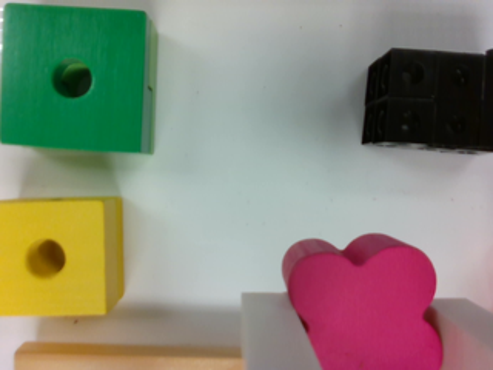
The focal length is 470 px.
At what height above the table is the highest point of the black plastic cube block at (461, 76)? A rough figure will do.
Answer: 38mm
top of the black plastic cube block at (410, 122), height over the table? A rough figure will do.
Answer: 37mm
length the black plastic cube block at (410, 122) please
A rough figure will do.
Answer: 27mm
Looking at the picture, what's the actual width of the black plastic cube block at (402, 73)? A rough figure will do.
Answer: 25mm
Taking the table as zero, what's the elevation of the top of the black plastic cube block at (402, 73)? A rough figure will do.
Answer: 38mm
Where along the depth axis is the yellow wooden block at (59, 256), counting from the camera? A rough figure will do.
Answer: 223mm
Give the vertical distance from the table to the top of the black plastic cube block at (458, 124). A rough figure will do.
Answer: 37mm
